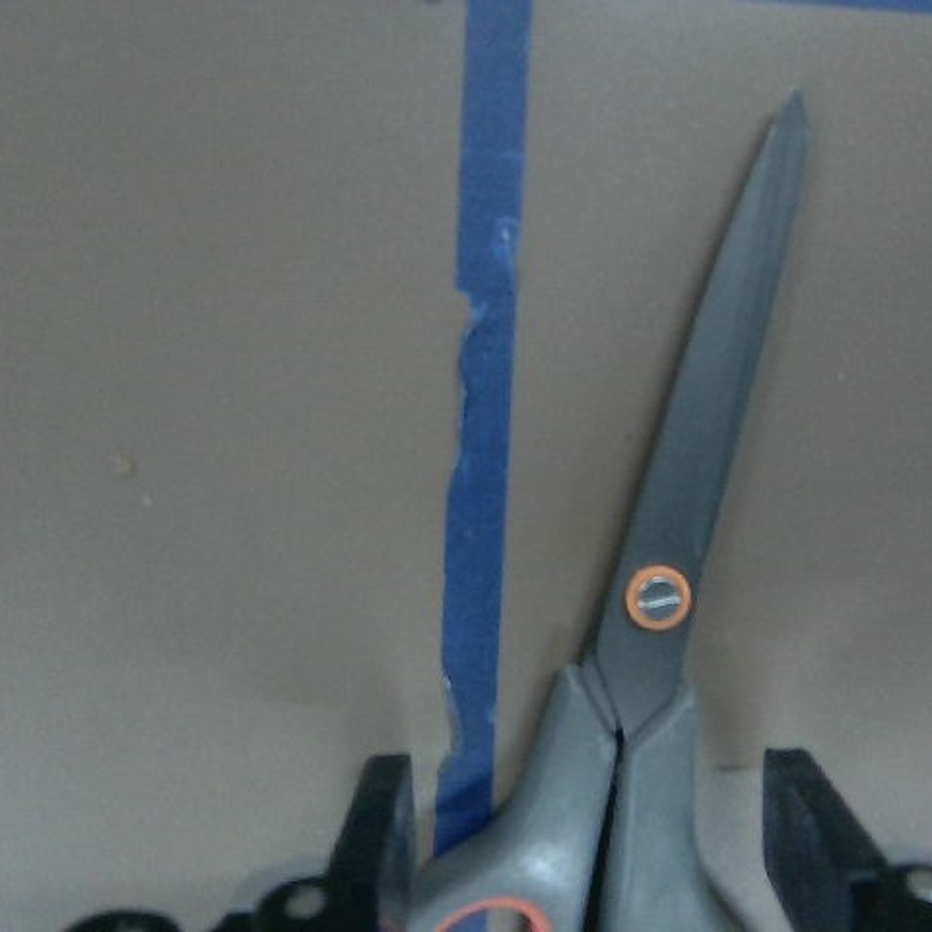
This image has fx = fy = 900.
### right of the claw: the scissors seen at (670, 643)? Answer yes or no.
yes

